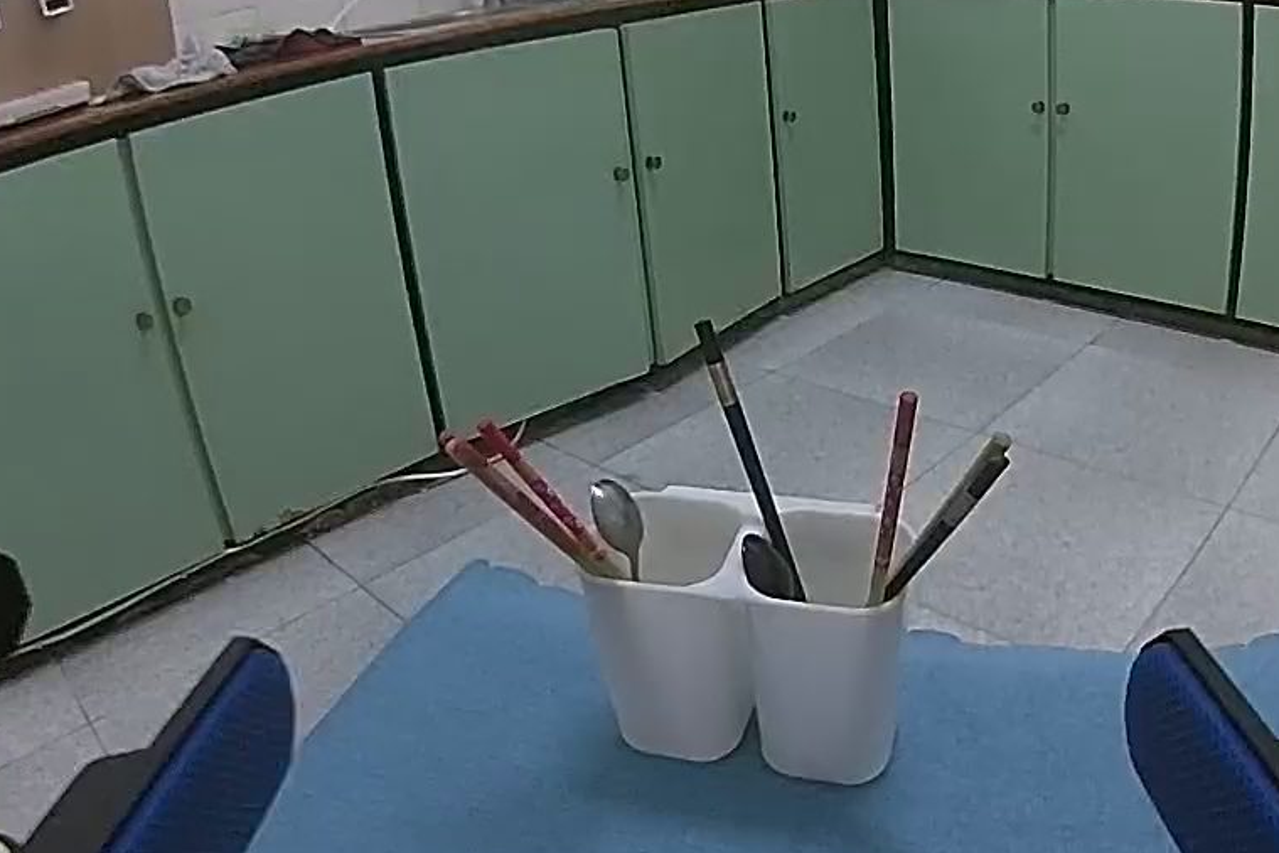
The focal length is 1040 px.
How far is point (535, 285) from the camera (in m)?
1.890
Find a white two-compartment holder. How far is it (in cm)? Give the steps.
Pixel: (703, 654)
Opposite edges: (590, 617), (898, 648)
Apparent size = sqrt((898 - 590)^2 + (648 - 617)^2) = 310 px
True size ≈ 14.0 cm
Distance = focal length * true size / apparent size = 1040 * 14.0 / 310 = 47.0 cm
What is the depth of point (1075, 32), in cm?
215.4
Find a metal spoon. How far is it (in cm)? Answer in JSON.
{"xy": [627, 518], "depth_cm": 49.6}
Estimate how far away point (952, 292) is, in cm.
257.2
